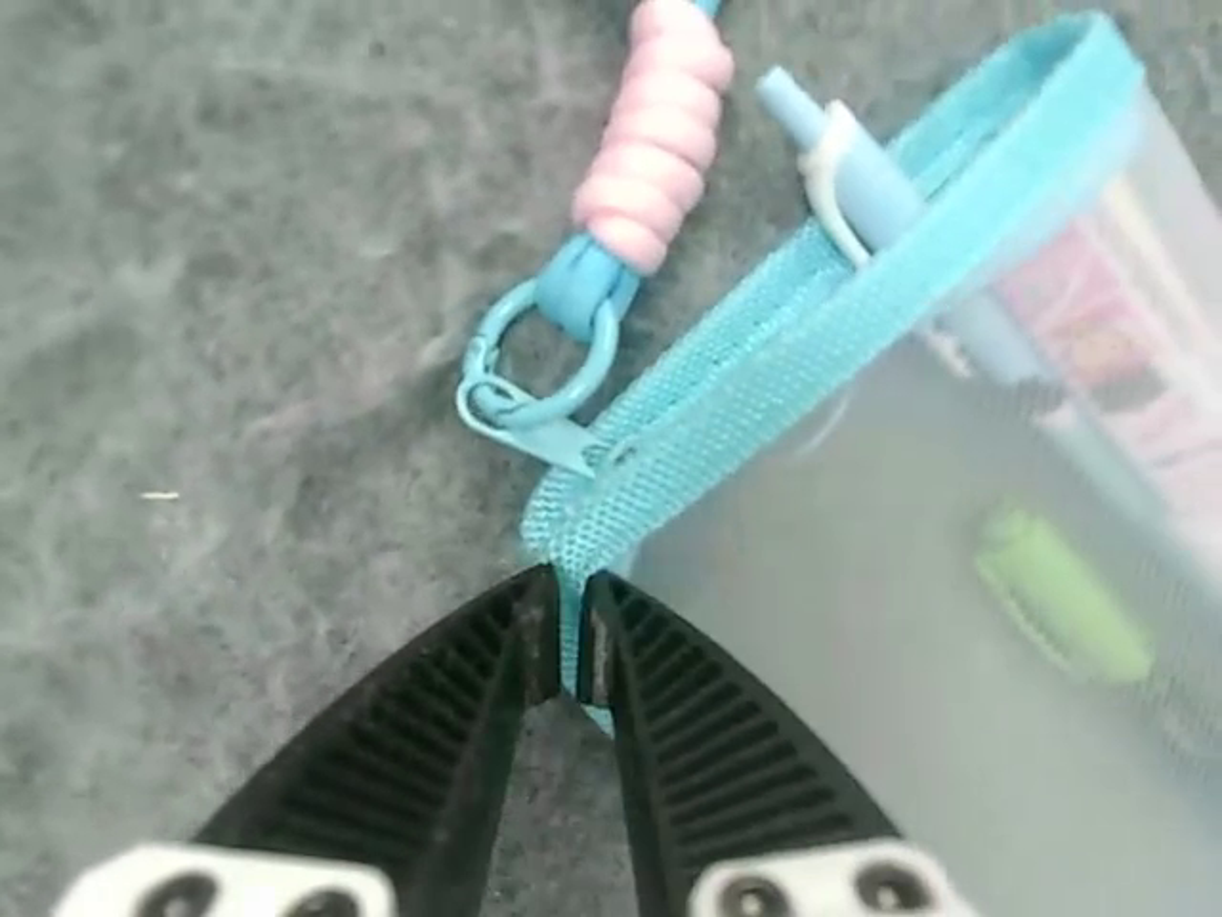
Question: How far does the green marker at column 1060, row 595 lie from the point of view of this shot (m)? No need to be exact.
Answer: Around 0.16 metres

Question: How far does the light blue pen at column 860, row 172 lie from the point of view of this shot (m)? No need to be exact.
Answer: Around 0.12 metres

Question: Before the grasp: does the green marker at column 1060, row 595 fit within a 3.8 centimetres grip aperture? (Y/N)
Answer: Y

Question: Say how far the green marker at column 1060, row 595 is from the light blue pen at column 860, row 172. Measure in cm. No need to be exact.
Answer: Around 9 centimetres

